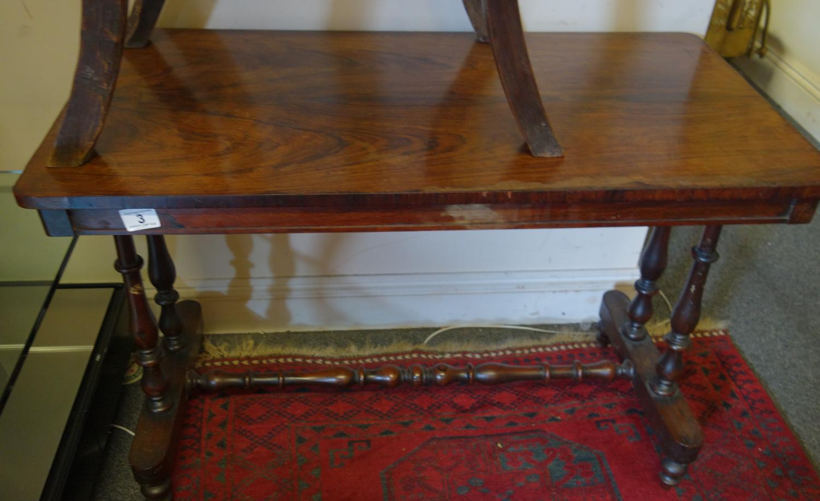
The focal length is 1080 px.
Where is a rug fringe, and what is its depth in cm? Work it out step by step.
Location: (391, 348)
Edges: (203, 353), (727, 324)
Apparent size = √((727 − 203)² + (353 − 324)²) = 525 px
True size ≈ 96.7 cm
Distance = focal length × true size / apparent size = 1080 × 96.7 / 525 = 198.9 cm
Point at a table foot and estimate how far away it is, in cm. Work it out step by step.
Location: (655, 405)
Edges: (608, 292), (685, 472)
Apparent size = √((685 − 608)² + (472 − 292)²) = 196 px
True size ≈ 32.4 cm
Distance = focal length × true size / apparent size = 1080 × 32.4 / 196 = 178.5 cm
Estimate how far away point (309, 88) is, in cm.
152.4
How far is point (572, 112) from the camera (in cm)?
150.8
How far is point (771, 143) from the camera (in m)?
1.475
